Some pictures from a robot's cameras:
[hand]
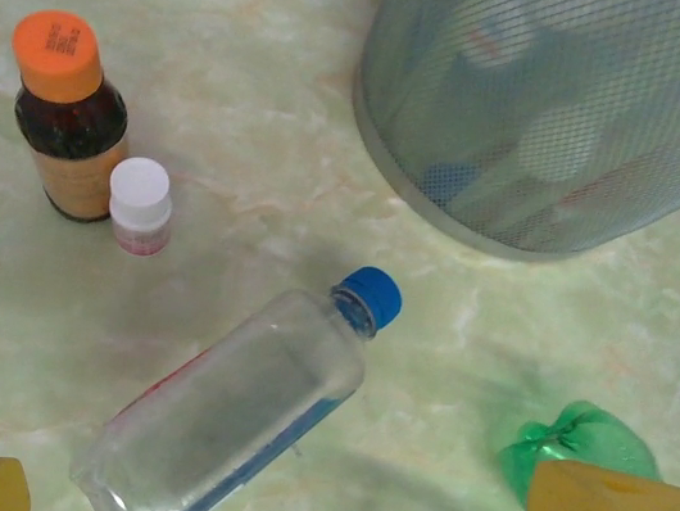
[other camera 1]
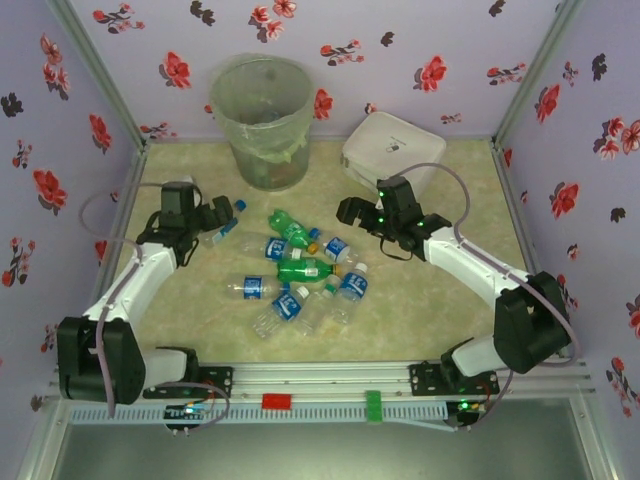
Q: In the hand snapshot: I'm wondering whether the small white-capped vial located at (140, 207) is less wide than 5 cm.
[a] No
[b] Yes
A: b
